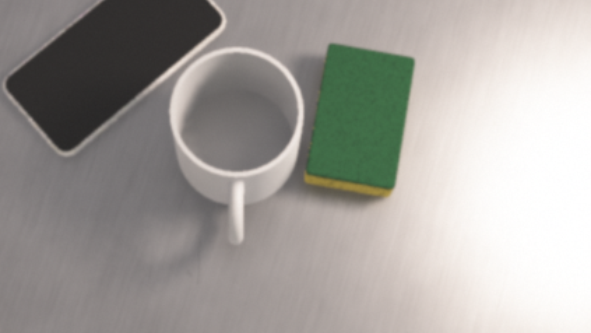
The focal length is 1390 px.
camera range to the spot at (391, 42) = 103.0 cm
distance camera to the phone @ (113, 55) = 101.1 cm
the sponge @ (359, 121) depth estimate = 98.2 cm
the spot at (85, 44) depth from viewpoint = 101.2 cm
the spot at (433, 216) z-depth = 100.2 cm
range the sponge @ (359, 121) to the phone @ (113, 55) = 18.7 cm
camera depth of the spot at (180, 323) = 97.8 cm
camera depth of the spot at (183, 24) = 101.8 cm
